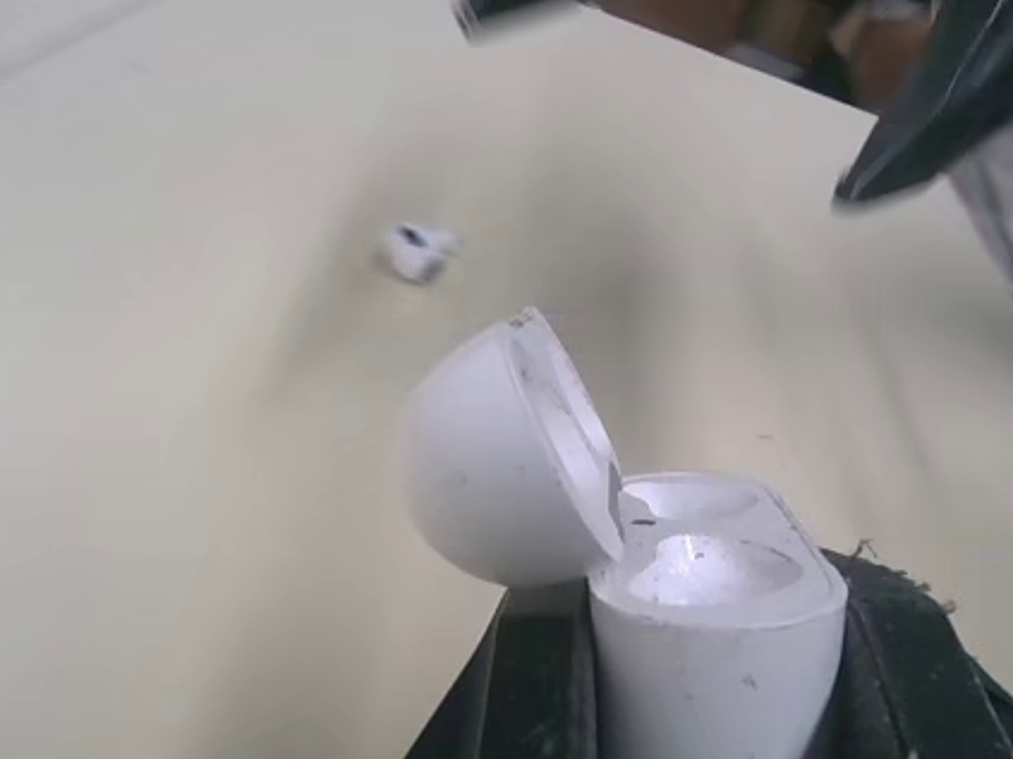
Jaw opening for the lid? Tell me briefly. Answer: Looks like 19 millimeters.
